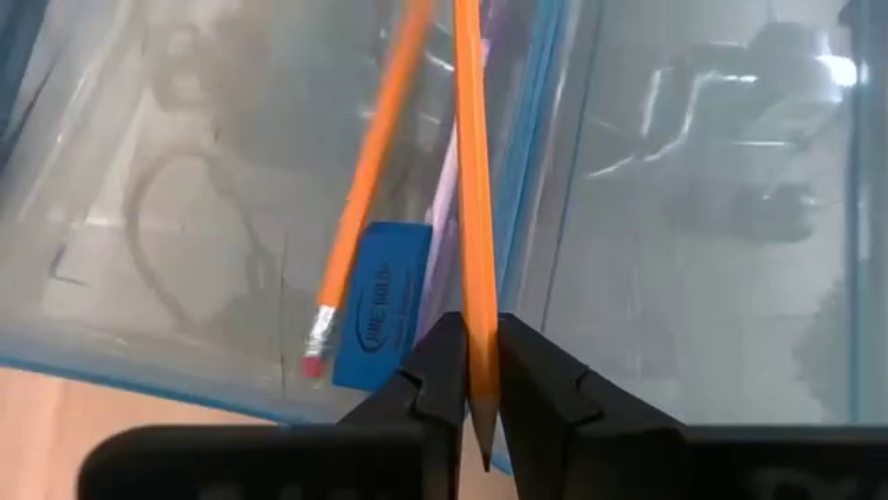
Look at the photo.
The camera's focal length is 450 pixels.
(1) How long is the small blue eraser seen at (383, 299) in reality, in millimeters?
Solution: It's about 50 mm long.
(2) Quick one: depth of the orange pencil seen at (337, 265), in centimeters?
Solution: It's roughly 13.8 cm from the lens.
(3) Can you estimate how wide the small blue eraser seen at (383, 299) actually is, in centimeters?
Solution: That'd be about 2.1 cm.
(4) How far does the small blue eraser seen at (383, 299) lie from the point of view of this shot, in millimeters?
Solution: 133 mm or so.
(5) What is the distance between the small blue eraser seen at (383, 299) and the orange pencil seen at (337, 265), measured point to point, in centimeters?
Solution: Somewhere around 1.9 cm.
